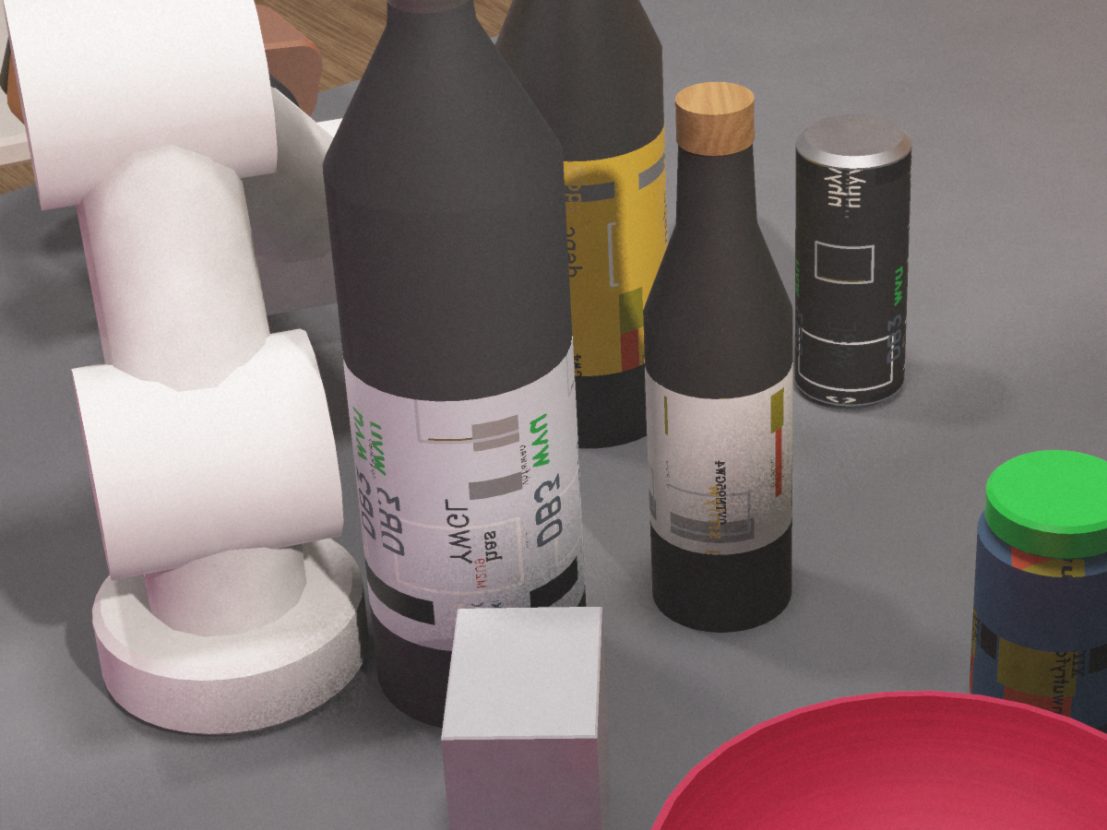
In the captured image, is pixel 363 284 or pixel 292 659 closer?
pixel 363 284

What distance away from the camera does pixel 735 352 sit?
0.946 m

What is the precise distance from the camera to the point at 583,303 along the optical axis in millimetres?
1103

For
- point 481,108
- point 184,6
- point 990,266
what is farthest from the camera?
point 990,266

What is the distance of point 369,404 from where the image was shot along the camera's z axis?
906mm

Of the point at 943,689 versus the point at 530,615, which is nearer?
the point at 530,615

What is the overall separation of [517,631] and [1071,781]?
8.14 inches

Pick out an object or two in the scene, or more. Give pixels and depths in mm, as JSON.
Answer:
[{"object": "jar", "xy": [1043, 586], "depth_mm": 905}, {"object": "can", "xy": [851, 259], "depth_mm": 1116}]

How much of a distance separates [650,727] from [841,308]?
0.846 ft

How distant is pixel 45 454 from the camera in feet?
3.818

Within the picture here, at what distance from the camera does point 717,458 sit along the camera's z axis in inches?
38.25

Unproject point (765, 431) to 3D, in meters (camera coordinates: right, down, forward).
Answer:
(0.085, 0.006, 0.971)

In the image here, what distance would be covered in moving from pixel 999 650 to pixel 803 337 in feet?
0.860

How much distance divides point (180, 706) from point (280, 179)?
0.224 meters

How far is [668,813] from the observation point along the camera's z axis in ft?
2.755

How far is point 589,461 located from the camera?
1.135 metres

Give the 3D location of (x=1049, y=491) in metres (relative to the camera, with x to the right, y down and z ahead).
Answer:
(0.187, 0.029, 0.914)

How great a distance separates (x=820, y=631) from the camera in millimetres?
1015
